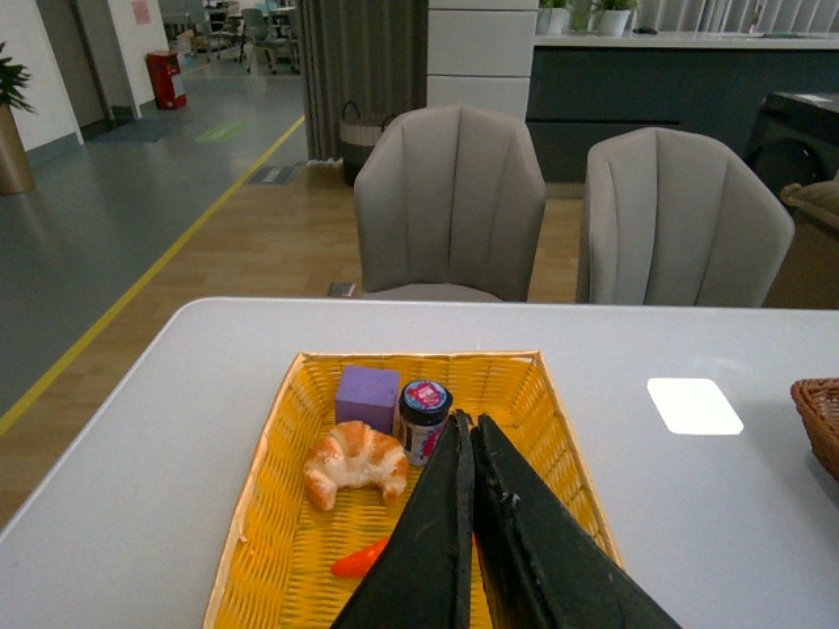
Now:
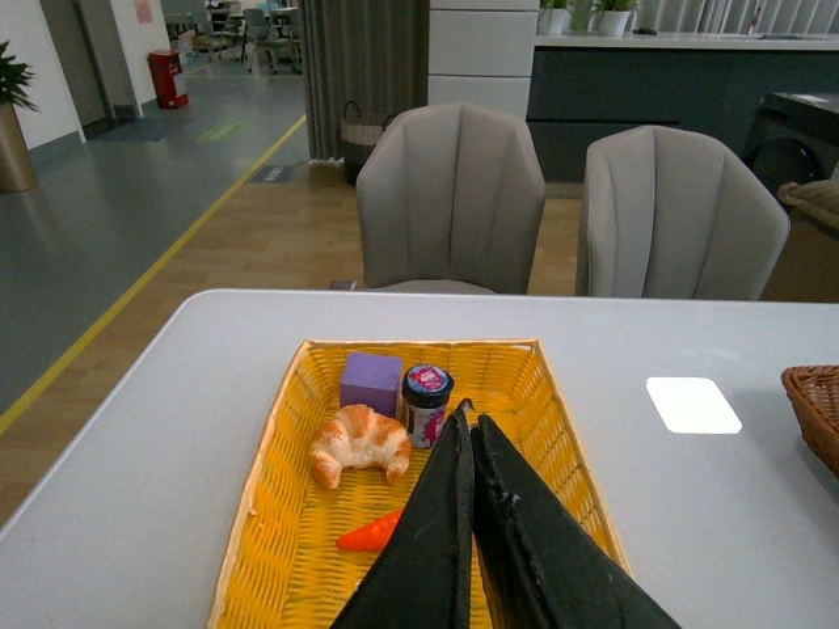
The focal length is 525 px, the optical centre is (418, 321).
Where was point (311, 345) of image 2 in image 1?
[306, 358]
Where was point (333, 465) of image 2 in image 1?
[328, 486]
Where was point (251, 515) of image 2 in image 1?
[241, 542]
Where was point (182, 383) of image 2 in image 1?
[174, 396]
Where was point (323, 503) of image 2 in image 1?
[317, 525]
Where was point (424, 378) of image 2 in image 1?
[421, 394]
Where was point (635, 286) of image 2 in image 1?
[637, 291]
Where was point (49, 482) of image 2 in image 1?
[34, 503]
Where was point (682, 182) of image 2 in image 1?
[685, 186]
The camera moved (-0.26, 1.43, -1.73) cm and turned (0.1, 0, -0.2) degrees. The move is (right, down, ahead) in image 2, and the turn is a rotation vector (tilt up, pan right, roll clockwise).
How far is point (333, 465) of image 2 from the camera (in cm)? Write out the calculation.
Match in image 1: (328, 486)
Lens distortion: small
Corrected for the turn = (328, 486) rotated by (-0.1, 0, 0.2) degrees = (327, 487)
Shift in y = 487 - 465 = 22 px
Pixels from centre = 487 - 321 = 166 px
Depth = (focal length · move down - pixels from centre · move ahead) / shift = (525 · 1.43 - 166 · (-1.73)) / 22 = (750.75 - (-287.18)) / 22 = 1037.93 / 22 = 47.2 cm
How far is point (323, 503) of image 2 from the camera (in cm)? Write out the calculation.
Match in image 1: (317, 525)
Lens distortion: small
Corrected for the turn = (317, 525) rotated by (-0.1, 0, 0.2) degrees = (316, 526)
Shift in y = 526 - 503 = 23 px
Pixels from centre = 526 - 321 = 205 px
Depth = (focal length · move down - pixels from centre · move ahead) / shift = (525 · 1.43 - 205 · (-1.73)) / 23 = (750.75 - (-354.65)) / 23 = 1105.4 / 23 = 48.1 cm
